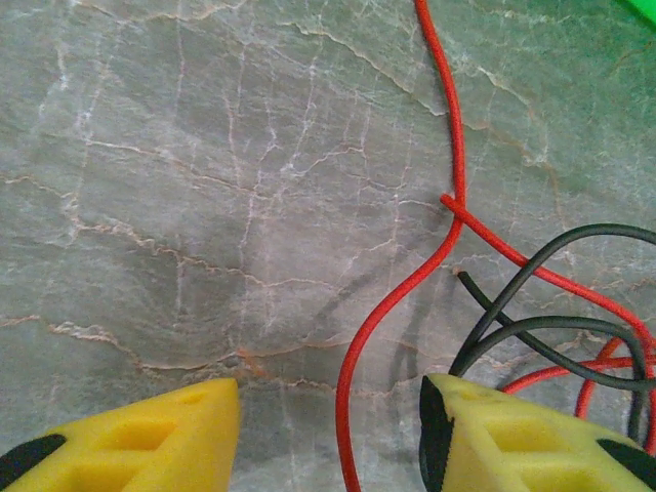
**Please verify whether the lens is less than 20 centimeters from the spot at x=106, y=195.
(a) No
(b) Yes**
b

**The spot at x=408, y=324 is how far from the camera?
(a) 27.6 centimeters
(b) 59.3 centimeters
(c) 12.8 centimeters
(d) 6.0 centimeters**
c

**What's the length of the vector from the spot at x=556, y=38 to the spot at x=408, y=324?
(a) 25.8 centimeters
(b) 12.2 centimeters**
b

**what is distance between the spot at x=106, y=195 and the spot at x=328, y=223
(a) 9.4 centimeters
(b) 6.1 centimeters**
b

